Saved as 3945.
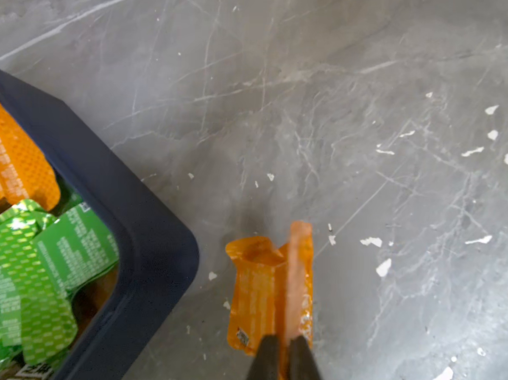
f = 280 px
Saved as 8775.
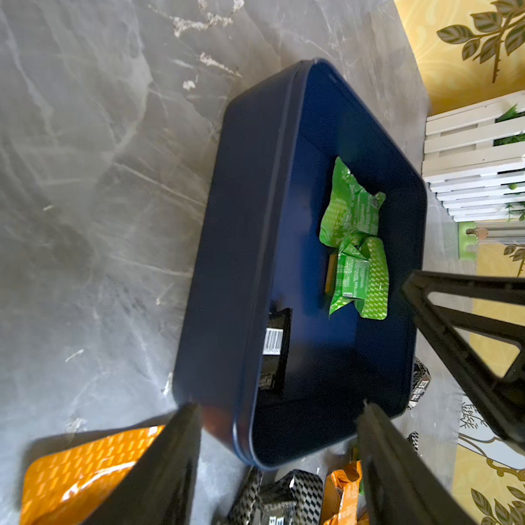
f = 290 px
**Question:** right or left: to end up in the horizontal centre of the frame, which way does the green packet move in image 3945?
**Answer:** right

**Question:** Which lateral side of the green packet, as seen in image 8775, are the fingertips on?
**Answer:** left

